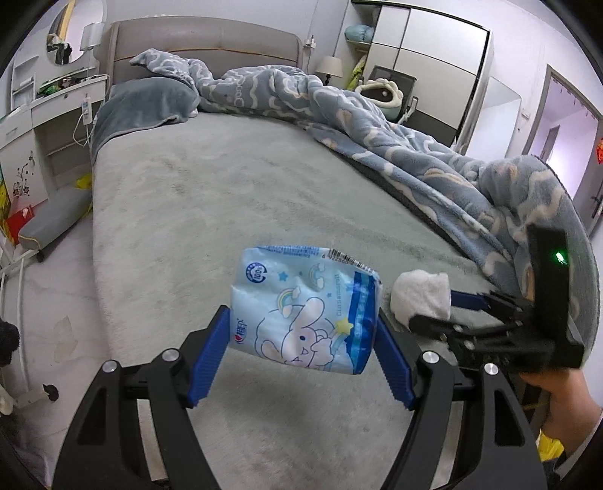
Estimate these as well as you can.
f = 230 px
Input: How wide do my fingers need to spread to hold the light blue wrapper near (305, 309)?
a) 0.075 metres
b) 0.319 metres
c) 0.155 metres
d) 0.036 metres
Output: a
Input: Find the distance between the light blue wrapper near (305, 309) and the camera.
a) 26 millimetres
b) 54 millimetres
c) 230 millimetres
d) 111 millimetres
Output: d
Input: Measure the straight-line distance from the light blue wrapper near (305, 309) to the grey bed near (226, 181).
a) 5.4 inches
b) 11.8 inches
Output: b
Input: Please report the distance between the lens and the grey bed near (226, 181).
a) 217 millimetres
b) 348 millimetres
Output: b
